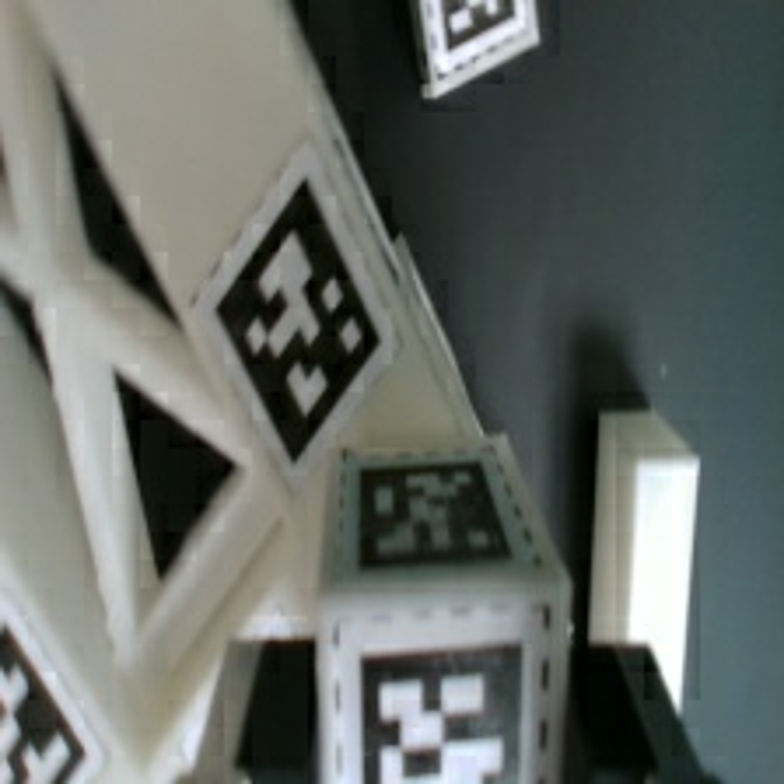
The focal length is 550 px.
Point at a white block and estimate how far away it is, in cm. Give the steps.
Position in the image: (645, 477)
Opposite edges: (596, 556), (690, 561)
Size in pixels = sqrt((690 - 596)^2 + (561 - 556)^2) = 94 px
True size ≈ 3.2 cm
Distance from the camera = focal length * true size / size in pixels = 550 * 3.2 / 94 = 18.7 cm
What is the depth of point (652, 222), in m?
0.20
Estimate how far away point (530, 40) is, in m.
0.16
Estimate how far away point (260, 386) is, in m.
0.10
